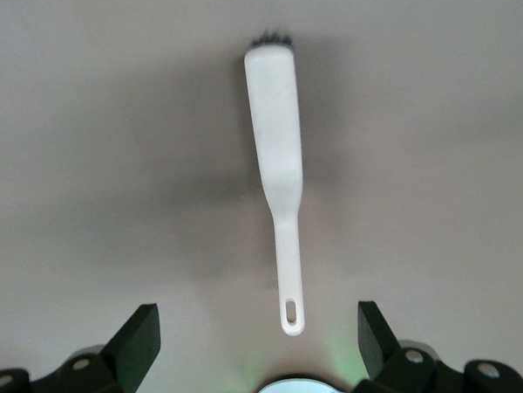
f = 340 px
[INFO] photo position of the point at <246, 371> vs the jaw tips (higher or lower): lower
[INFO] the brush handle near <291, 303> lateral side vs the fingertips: right
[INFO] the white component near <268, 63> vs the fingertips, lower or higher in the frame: higher
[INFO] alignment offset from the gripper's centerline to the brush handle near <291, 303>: right by 24 mm, down by 94 mm
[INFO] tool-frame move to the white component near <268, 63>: right by 2 mm, up by 142 mm, forward by 116 mm
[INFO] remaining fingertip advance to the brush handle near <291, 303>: 196 mm
